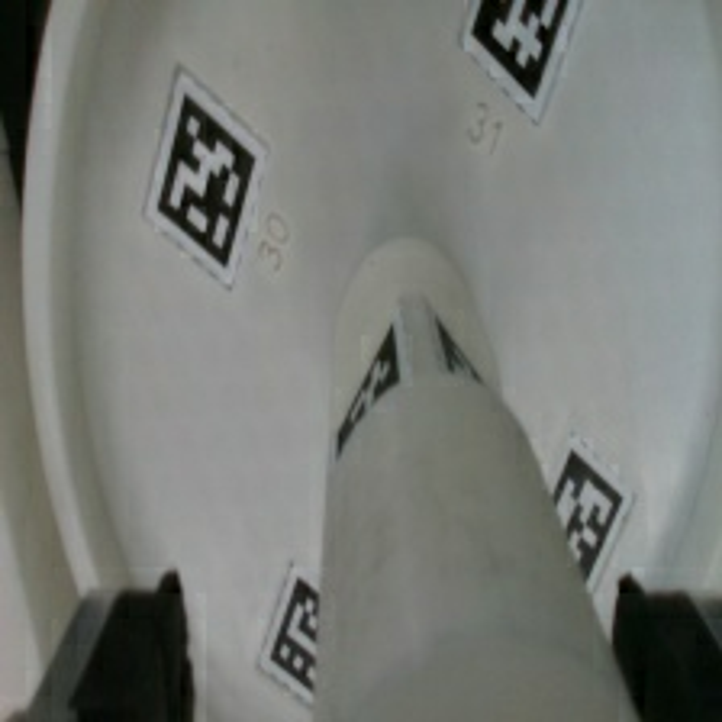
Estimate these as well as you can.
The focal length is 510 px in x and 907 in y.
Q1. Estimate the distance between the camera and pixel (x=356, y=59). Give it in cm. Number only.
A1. 13

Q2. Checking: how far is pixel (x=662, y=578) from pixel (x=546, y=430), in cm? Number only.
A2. 5

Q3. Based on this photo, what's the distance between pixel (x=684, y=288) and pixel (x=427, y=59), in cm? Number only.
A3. 8

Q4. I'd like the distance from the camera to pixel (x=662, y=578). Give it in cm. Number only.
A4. 16

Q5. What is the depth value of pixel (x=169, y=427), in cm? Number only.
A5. 15

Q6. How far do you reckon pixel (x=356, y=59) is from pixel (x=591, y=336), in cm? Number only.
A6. 8

